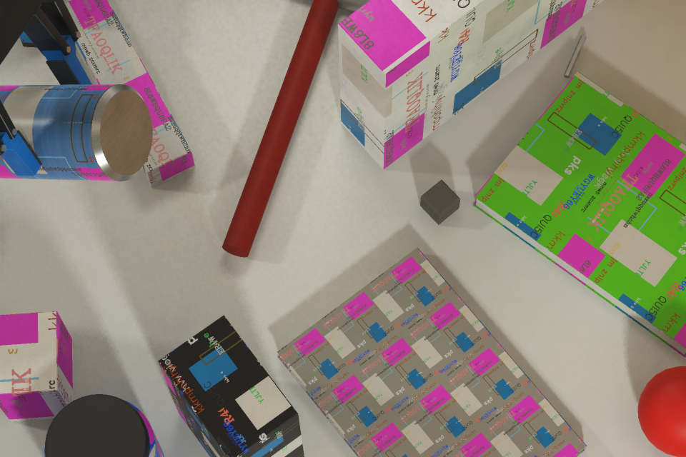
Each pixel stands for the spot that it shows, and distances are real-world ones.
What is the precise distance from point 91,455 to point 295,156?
357mm

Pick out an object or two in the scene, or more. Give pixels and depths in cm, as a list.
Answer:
- book (422,375): 146.4 cm

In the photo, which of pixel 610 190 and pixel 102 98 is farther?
pixel 610 190

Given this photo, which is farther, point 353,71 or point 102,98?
point 353,71

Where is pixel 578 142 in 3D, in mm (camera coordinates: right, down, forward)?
(211, -77, 1535)

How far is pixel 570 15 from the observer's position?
1.574 m

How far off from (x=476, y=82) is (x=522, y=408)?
298 millimetres

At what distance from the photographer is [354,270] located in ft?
4.973

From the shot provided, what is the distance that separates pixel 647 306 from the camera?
1.479 m

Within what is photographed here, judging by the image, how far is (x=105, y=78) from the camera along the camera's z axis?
60.80 inches

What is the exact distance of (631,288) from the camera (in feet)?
4.870

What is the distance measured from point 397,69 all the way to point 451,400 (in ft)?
0.953

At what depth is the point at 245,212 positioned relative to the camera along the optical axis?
1510mm

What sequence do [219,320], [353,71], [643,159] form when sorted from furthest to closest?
[643,159] → [353,71] → [219,320]

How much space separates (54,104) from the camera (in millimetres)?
1157

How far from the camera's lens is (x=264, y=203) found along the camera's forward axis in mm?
1519

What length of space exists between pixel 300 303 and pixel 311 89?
0.209m

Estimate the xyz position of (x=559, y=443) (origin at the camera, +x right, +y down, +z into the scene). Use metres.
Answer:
(0.183, 0.181, 1.442)
